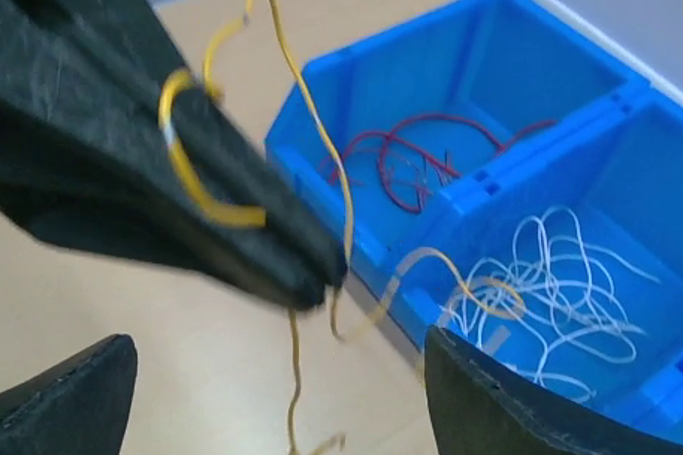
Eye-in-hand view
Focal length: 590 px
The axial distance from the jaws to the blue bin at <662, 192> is 9.5 in.
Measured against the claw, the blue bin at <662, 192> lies right.
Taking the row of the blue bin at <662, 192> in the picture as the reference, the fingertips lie below it.
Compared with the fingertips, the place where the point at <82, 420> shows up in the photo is lower.
